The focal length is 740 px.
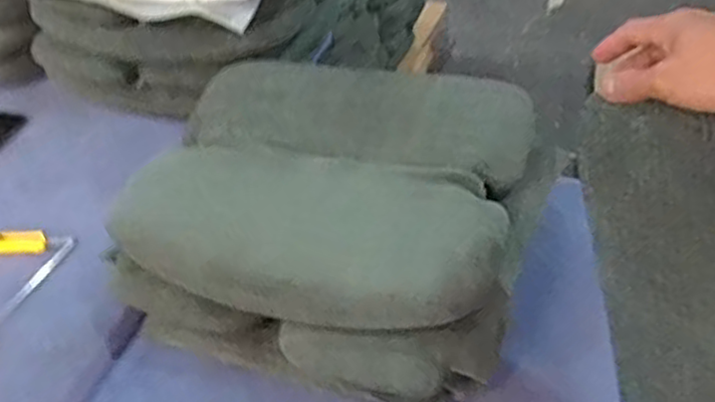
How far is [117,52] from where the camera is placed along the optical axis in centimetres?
116.3

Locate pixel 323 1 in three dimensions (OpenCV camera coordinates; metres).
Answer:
(-0.061, -0.342, 1.284)

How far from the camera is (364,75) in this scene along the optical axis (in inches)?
41.10

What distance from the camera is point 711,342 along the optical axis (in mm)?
541

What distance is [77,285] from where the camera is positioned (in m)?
0.956

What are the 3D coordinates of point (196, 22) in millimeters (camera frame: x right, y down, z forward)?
(-239, -263, 1092)

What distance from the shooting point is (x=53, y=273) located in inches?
38.34

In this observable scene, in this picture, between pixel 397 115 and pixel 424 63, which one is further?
pixel 424 63

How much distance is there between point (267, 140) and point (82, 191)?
38.3 centimetres

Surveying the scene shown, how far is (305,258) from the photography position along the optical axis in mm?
784

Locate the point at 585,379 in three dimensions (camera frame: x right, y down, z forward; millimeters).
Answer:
(255, 202, 841)

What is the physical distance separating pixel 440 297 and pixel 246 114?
41.0 cm

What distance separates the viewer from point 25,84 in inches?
52.55

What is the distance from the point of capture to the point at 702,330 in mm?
547

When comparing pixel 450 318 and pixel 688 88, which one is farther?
pixel 450 318

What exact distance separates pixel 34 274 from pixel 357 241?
1.570 ft

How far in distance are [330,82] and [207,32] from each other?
0.204 m

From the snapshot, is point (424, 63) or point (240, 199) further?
point (424, 63)

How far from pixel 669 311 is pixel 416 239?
0.877 ft

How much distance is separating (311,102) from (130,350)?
0.409 meters

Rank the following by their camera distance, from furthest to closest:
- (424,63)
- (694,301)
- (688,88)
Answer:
(424,63) > (694,301) > (688,88)

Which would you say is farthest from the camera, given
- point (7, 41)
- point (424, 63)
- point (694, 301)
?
point (424, 63)

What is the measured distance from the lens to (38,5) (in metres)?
1.156
